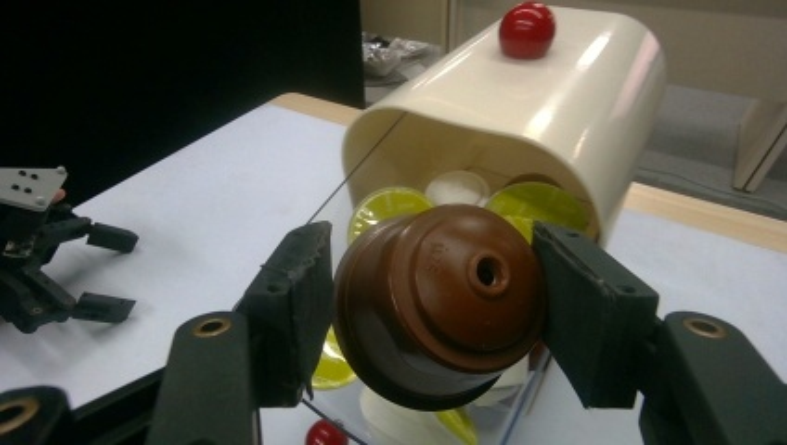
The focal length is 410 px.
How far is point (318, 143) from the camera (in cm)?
54.4
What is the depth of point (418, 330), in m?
0.078
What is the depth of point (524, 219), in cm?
19.9
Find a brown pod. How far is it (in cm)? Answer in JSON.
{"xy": [440, 299], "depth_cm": 7.8}
